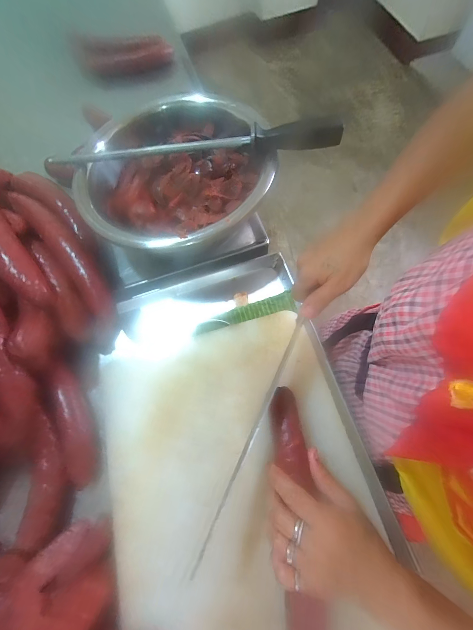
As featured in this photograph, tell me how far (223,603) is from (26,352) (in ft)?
1.138

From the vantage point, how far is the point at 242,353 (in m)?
0.363

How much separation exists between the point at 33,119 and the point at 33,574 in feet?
3.518

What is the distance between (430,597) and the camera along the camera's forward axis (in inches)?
8.76

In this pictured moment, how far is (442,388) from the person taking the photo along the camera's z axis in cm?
18.5

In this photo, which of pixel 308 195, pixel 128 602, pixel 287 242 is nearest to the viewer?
pixel 128 602

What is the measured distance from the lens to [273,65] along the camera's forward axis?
78.50 inches

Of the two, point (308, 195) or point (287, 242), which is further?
point (308, 195)

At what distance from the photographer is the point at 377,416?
248mm

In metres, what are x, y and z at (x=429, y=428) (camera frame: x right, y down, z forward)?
(0.136, 0.079, 0.185)

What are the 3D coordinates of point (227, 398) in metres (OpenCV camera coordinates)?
(-0.011, 0.109, 0.345)

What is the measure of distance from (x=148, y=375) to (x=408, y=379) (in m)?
0.307

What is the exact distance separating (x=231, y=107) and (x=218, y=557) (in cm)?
59.9

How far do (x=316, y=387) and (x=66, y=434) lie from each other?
330 millimetres

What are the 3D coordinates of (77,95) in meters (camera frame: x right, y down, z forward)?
(-0.451, -0.623, 0.726)

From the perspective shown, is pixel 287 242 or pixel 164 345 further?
pixel 287 242

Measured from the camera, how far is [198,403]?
34.7cm

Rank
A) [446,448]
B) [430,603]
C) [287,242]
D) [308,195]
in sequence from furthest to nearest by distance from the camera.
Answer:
[308,195]
[287,242]
[430,603]
[446,448]

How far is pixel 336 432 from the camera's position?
31.7cm

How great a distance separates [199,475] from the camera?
12.61 inches

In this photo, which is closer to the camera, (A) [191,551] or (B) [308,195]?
(A) [191,551]

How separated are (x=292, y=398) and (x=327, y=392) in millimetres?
57

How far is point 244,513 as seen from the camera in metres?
0.302
